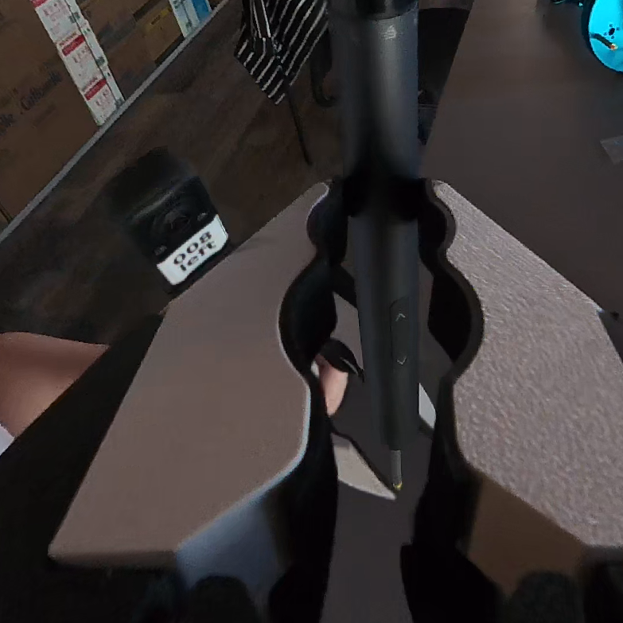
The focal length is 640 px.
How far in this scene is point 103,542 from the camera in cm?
7.1

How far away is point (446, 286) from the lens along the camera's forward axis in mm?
101

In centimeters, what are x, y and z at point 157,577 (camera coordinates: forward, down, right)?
(6.8, 2.5, -1.4)

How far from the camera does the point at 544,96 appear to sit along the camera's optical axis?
27.12 inches

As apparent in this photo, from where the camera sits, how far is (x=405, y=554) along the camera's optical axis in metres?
0.397

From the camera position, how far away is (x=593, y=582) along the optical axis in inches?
2.48

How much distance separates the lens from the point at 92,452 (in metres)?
0.080

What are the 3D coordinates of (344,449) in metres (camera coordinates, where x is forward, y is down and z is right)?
(0.281, 0.056, 0.016)

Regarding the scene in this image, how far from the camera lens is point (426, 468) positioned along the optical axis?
0.431 meters

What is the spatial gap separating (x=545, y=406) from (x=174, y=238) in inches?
10.32

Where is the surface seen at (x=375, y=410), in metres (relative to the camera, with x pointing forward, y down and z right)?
(0.197, 0.029, 0.020)

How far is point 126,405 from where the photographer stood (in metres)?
0.085

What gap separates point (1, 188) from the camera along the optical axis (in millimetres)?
2787
